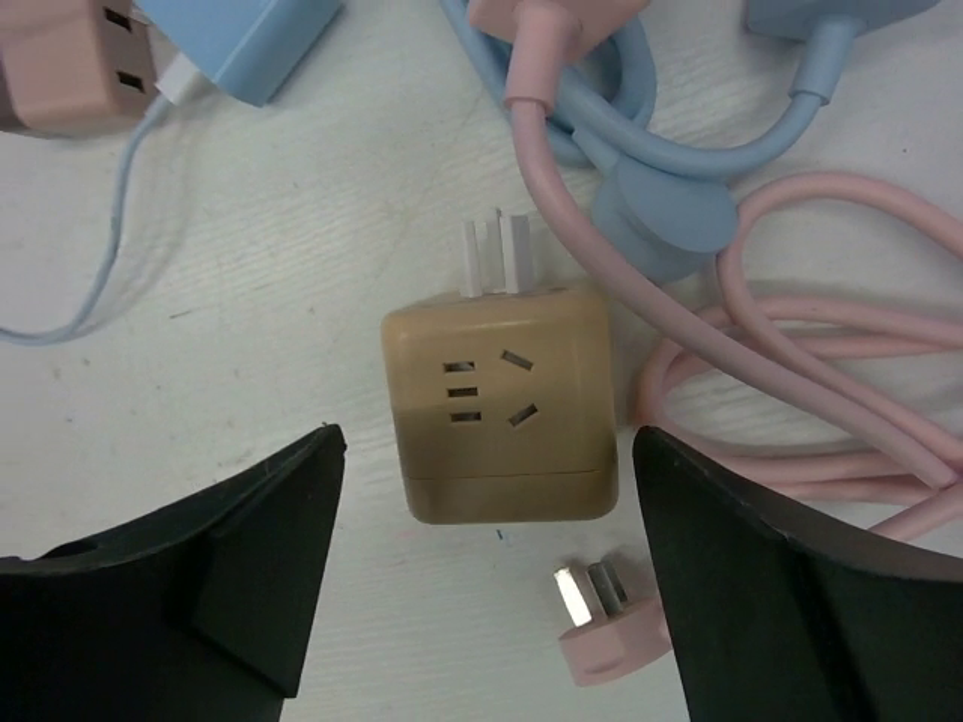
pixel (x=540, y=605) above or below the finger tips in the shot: below
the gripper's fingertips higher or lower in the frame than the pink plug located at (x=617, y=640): higher
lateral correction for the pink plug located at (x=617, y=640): right
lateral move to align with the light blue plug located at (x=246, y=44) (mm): left 68
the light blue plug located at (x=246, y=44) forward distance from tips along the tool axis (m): 0.094
